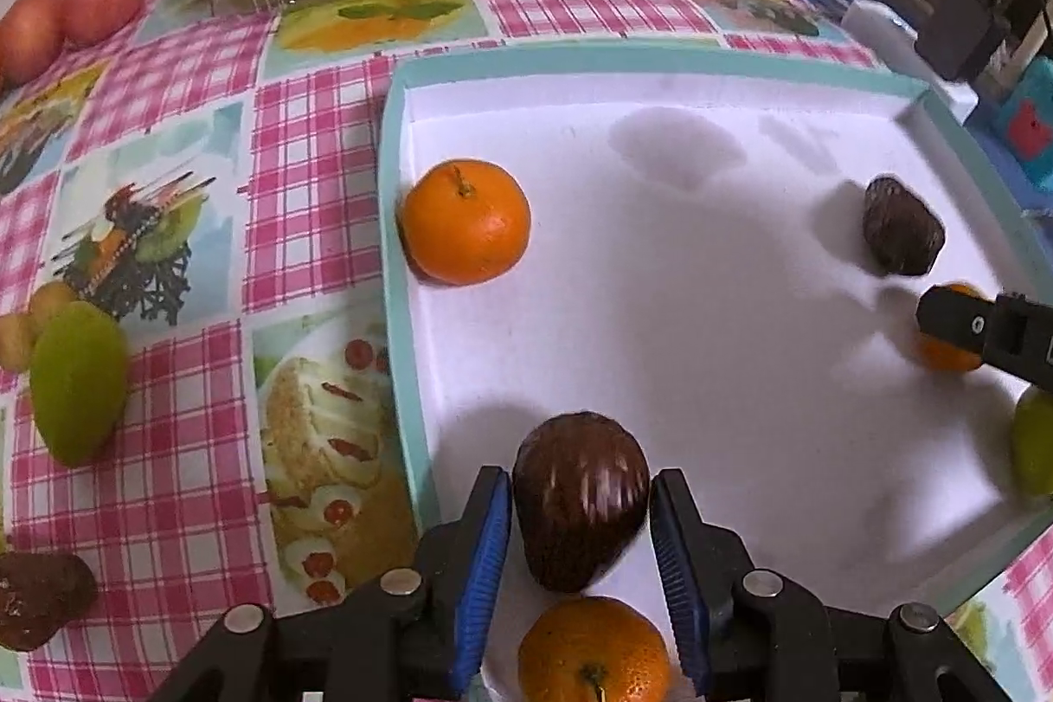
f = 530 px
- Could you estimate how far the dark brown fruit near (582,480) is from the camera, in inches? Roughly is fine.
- 4 in.
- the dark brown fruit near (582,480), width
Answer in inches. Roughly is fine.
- 1 in.
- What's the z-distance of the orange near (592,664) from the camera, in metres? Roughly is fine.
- 0.10 m.
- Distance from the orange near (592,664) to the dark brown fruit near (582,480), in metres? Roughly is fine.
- 0.04 m.
